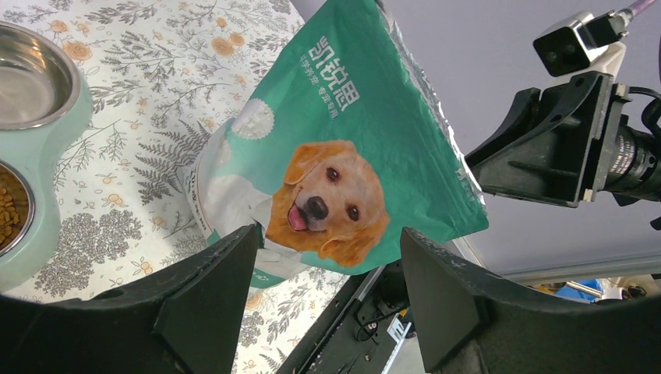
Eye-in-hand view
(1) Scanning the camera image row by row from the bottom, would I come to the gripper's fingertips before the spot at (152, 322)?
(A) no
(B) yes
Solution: A
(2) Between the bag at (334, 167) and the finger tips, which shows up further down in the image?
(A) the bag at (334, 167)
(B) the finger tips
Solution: B
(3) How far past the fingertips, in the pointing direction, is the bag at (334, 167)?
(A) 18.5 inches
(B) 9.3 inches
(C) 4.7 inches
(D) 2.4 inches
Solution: C
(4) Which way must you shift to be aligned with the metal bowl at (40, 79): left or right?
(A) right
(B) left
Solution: B
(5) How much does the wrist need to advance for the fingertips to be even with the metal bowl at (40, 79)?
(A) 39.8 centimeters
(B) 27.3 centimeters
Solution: B
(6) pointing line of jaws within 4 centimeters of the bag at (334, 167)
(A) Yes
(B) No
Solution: B
